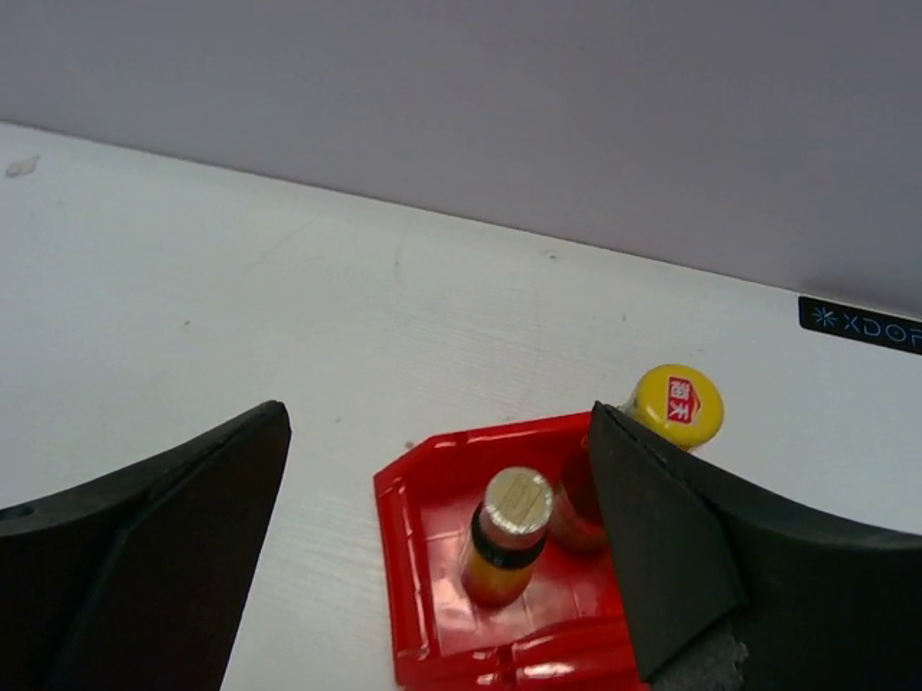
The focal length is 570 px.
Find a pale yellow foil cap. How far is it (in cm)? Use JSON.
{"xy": [673, 402], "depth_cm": 20.7}
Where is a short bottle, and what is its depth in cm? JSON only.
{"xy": [510, 518], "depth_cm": 22.9}
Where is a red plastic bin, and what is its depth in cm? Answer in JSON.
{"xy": [558, 639], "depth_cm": 27.2}
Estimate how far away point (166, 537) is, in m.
0.089
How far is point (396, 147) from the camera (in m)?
0.469
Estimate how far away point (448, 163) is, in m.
0.470
